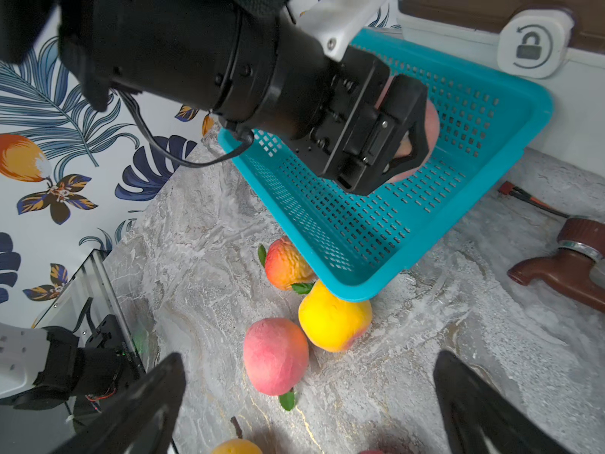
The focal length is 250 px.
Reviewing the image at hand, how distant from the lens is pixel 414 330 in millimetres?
286

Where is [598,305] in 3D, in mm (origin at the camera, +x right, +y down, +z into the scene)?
(265, 66, 218)

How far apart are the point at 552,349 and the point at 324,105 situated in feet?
0.97

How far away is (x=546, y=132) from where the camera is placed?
0.860 feet

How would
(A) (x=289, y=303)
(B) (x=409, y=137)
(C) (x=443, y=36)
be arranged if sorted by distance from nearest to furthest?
(B) (x=409, y=137) < (C) (x=443, y=36) < (A) (x=289, y=303)

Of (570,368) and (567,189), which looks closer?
(570,368)

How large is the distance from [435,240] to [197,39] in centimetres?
20.9

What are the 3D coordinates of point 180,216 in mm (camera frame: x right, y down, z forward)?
(-256, -20, 546)

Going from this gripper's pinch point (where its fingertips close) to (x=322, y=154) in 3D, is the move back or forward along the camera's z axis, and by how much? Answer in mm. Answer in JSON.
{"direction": "forward", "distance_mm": 63}

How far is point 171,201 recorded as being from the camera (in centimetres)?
58.0

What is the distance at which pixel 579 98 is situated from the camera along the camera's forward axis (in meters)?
0.21

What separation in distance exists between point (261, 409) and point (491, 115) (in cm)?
42.0

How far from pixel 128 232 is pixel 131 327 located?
22.3 cm

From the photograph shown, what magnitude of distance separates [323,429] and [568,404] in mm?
232

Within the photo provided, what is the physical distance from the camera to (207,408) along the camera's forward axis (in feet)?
1.18

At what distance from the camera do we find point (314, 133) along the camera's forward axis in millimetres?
165

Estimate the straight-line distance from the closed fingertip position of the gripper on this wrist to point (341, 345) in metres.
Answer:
0.19

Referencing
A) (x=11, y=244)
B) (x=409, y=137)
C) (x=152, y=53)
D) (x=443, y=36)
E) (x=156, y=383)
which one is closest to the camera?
(x=156, y=383)

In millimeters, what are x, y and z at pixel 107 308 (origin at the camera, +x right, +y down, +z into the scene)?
(-392, 153, 531)

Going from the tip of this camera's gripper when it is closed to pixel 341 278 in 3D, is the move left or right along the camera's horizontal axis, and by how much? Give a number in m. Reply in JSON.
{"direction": "right", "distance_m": 0.034}

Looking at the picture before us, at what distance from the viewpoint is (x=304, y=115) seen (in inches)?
6.02

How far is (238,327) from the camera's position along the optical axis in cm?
38.6

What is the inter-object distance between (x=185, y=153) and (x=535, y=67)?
0.69 metres

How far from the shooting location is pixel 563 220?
26.2 centimetres

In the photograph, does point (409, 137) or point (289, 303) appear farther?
point (289, 303)

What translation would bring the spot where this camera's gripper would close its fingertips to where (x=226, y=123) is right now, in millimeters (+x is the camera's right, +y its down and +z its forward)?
(-49, -106, 55)

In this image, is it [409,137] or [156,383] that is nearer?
[156,383]
